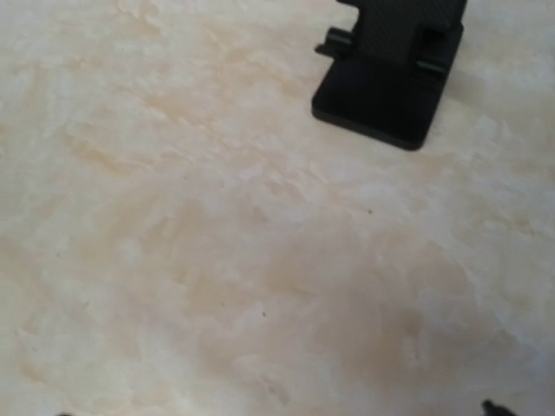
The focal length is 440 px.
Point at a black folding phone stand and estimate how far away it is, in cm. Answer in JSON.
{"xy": [380, 91], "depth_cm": 25.6}
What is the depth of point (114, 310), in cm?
22.0
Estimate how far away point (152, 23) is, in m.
0.317
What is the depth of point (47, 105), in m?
0.291
